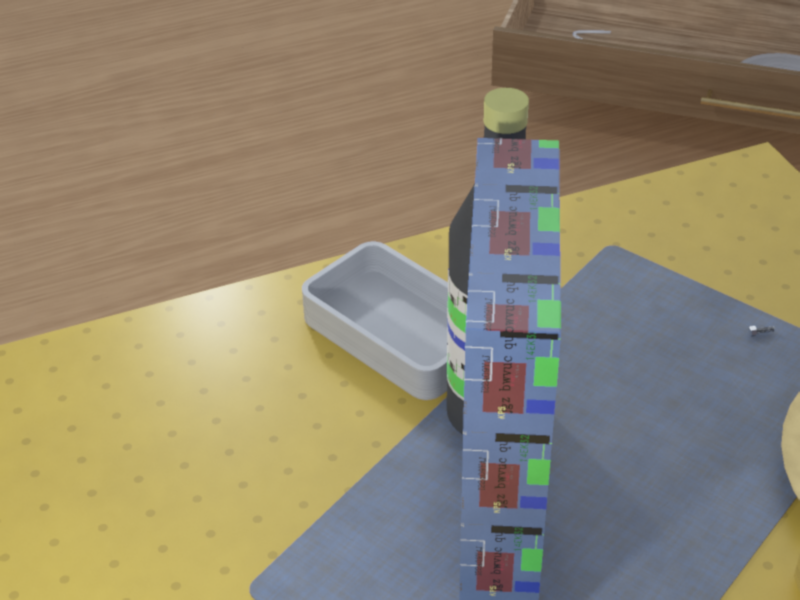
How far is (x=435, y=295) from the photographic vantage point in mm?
1246

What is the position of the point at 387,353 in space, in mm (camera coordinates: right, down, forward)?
(-10, 44, 1173)

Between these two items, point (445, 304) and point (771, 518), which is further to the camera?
point (445, 304)

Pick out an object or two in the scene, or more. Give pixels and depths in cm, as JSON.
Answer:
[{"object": "box", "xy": [510, 367], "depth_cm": 81.7}]

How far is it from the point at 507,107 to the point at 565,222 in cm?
40.3

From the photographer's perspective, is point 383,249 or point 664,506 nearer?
point 664,506

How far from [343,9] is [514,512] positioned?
6.895ft

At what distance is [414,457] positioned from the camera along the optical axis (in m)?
1.127

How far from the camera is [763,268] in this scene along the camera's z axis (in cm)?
129.5

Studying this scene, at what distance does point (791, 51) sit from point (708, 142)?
0.690 ft

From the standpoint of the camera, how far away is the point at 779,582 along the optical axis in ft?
3.392

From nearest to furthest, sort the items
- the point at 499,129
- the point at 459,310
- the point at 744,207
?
the point at 499,129 → the point at 459,310 → the point at 744,207

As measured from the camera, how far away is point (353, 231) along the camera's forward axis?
2337 millimetres

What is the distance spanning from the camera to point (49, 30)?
9.259 feet

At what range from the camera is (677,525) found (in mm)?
1072

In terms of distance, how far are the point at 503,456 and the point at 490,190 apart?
0.545ft

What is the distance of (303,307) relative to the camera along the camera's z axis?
124.0cm

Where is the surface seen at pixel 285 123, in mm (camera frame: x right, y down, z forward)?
(-206, -318, 2571)
